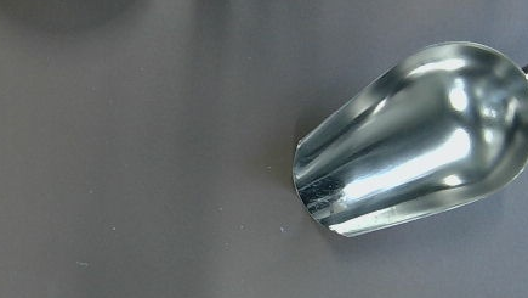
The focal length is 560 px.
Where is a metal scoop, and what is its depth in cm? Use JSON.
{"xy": [420, 145], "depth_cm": 35.6}
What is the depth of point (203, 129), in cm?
38.9
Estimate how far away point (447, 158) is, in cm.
35.4
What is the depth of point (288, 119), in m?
0.39
